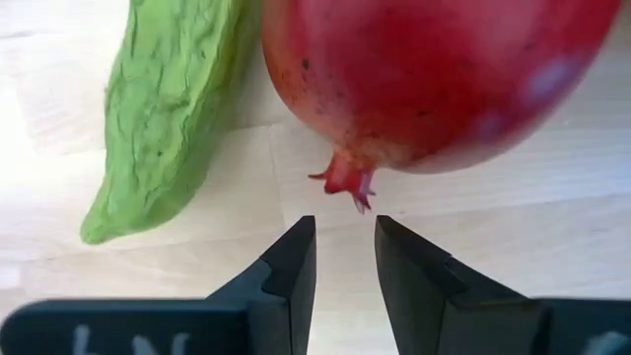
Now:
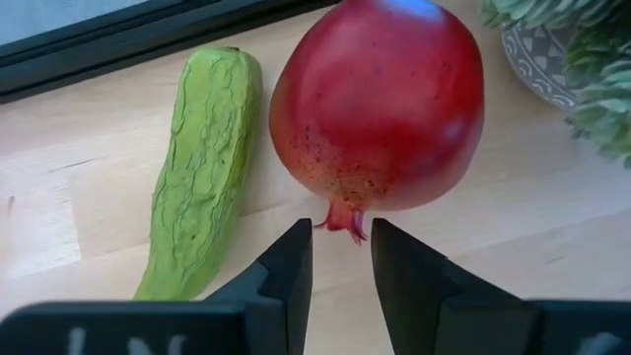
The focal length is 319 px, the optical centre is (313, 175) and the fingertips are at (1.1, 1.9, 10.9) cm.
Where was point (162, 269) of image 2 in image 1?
[120, 188]
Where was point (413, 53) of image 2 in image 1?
out of view
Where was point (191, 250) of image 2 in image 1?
[157, 170]
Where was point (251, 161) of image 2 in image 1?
[247, 58]
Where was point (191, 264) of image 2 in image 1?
[157, 187]
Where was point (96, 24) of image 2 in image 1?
out of view
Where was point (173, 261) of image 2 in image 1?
[133, 180]
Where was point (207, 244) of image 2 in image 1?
[177, 163]
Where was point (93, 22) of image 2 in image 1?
out of view
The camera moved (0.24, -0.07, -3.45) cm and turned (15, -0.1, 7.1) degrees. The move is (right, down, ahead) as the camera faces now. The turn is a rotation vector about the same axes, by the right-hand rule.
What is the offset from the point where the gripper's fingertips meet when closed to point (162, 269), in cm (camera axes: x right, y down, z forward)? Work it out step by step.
Same point in image 1: (120, 188)
Lens distortion: small
Without the rotation = (120, 188) rotated by (-15, 0.1, -7.1) degrees = (118, 300)
Disparity in x = 118 - 162 = -44 px
Pixels from centre = 118 - 313 = -195 px
Depth = (focal length × move right - pixels from centre × move ahead) / disparity = (319 × 0.24 - (-195) × (-3.45)) / (-44) = (76.56 - 672.75) / (-44) = -596.19 / (-44) = 13.5 cm
Right of the camera = (x - centre x) × depth / focal length = (162 - 313) × 13.5 / 319 = -6.4 cm
Down from the camera = (y - centre y) × depth / focal length = (269 - 175) × 13.5 / 319 = 4.0 cm
Offset = (right, down, depth) - fingertips = (-6.4, 4.0, 13.5) - (1.1, 1.9, 10.9) = (-7.5, 2.1, 2.6) cm
Between the fingers? no
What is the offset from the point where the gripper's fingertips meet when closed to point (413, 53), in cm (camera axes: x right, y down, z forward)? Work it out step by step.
Same point in image 1: out of view, so can't triangulate
Estimated depth ≈ 9.4 cm
Right of the camera = (x - centre x) × depth / focal length = (413 - 313) × 9.4 / 319 = 2.9 cm
Down from the camera = (y - centre y) × depth / focal length = (53 - 175) × 9.4 / 319 = -3.6 cm
Offset = (right, down, depth) - fingertips = (2.9, -3.6, 9.4) - (1.1, 1.9, 10.9) = (1.8, -5.5, -1.5) cm
Between the fingers? no
